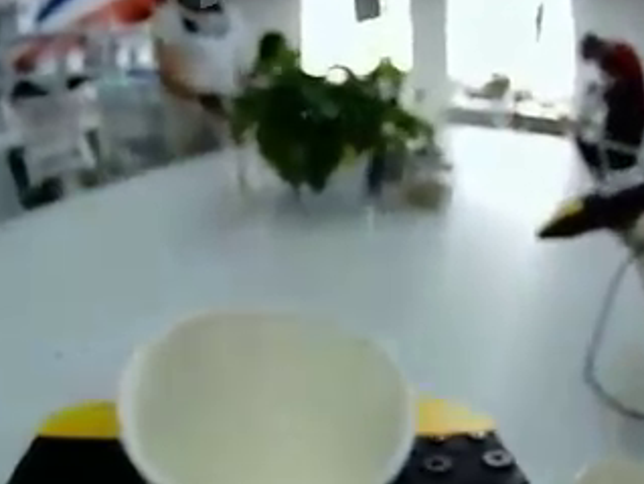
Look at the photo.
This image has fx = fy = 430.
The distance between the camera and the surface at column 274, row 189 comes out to 94 centimetres.
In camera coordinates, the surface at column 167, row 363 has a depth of 10 centimetres.
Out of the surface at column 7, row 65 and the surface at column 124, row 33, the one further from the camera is the surface at column 124, row 33.
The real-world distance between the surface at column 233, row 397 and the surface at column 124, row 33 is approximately 565 centimetres.
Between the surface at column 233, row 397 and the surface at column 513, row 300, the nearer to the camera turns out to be the surface at column 233, row 397.
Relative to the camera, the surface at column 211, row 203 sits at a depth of 90 centimetres.
